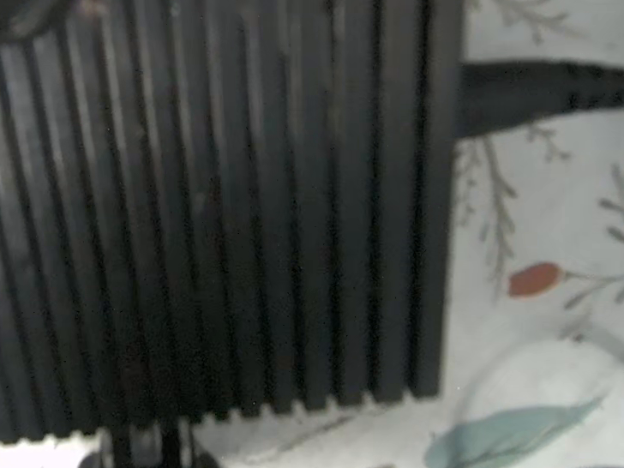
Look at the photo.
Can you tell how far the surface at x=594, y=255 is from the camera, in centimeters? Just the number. 10.8
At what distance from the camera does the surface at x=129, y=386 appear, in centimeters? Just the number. 6.0
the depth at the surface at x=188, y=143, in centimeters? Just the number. 5.1
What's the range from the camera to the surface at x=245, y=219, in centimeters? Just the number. 5.5
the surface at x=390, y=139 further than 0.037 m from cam yes
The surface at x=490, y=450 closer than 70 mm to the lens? no
